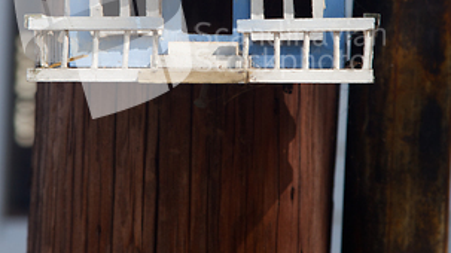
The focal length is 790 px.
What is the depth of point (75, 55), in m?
0.606
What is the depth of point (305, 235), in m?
0.705
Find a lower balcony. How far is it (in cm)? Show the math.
Location: (195, 54)
Edge pixels: (37, 51), (371, 51)
Apparent size = 371 - 37 = 334 px
Real size ~ 24.9 cm
Distance from the camera = focal length * real size / apparent size = 790 * 24.9 / 334 = 58.9 cm
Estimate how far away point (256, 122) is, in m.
0.696
